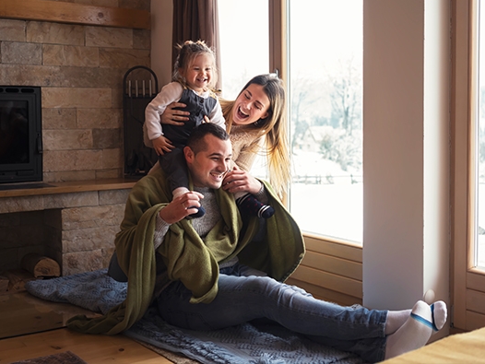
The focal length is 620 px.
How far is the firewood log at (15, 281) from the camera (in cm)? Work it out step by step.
Endpoints: (2, 275), (33, 275)
Real size ≈ 20.4 cm
Size in the image = 33 - 2 = 31 px
Distance = focal length × real size / size in the image = 620 × 20.4 / 31 = 408.0 cm
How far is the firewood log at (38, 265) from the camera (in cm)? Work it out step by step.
Endpoints: (21, 261), (60, 273)
Real size ≈ 27.2 cm
Size in the image = √((60 - 21)² + (273 - 261)²) = 41 px
Distance = focal length × real size / size in the image = 620 × 27.2 / 41 = 411.3 cm
